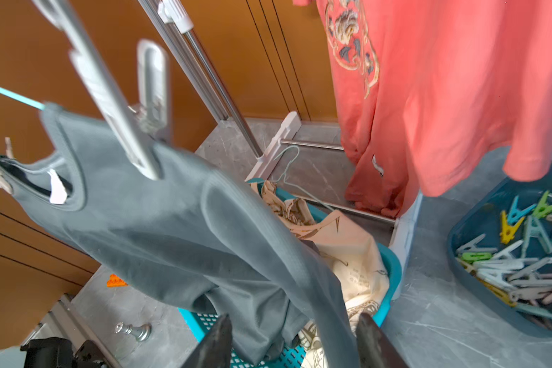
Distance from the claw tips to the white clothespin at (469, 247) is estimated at 0.416 meters.
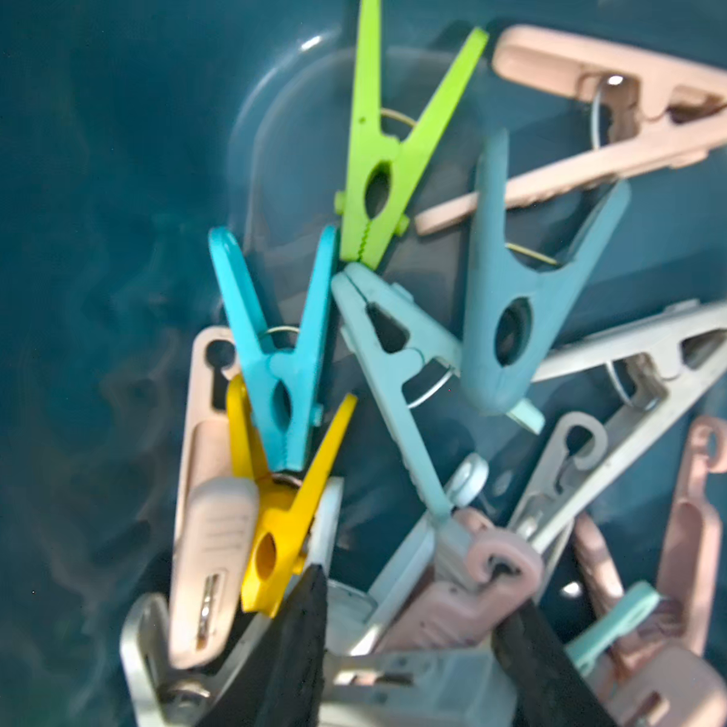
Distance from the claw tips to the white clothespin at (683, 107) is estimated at 0.121 meters.
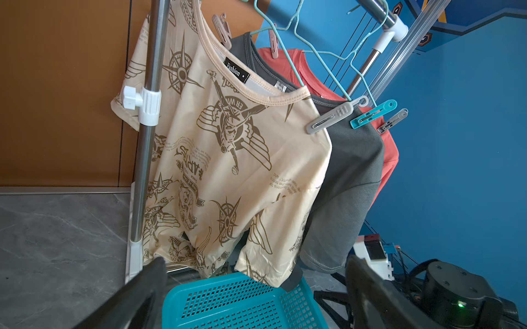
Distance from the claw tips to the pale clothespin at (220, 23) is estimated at 0.374 meters.
